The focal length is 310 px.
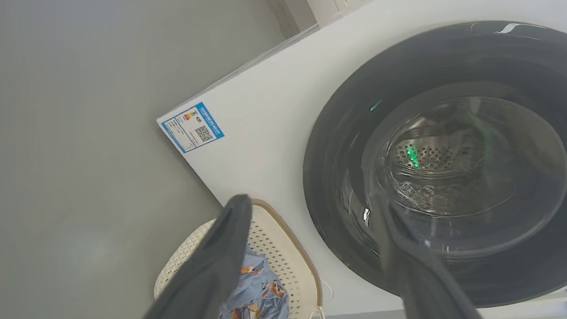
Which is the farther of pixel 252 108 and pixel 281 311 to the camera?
pixel 281 311

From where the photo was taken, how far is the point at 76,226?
44.9 cm

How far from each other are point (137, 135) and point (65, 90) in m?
0.122

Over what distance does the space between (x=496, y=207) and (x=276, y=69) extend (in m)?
0.433

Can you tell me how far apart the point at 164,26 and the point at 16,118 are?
36.3 centimetres

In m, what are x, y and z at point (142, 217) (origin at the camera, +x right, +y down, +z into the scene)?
(-0.224, 0.091, 0.531)

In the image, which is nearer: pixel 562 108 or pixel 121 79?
pixel 562 108

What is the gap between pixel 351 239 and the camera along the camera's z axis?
1.770 feet

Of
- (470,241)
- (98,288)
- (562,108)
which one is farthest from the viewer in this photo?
(470,241)

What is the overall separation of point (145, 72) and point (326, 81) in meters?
0.367

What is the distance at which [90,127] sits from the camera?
50.1cm

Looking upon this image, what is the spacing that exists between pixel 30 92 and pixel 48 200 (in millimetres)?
147

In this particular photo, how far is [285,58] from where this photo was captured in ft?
1.434

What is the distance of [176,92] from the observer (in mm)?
667

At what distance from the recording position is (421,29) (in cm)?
36.9

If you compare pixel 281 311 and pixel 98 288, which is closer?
pixel 98 288

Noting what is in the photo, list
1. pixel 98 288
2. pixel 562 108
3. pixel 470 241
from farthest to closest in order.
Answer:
pixel 470 241 → pixel 98 288 → pixel 562 108

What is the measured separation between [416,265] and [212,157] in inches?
20.51

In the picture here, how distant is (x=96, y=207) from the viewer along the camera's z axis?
47.6 centimetres

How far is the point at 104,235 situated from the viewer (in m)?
0.475

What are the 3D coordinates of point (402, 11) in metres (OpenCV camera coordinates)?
(0.144, -0.181, 0.362)

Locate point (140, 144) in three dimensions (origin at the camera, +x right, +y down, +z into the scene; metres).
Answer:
(-0.242, -0.027, 0.562)

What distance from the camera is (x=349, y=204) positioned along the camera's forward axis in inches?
19.98
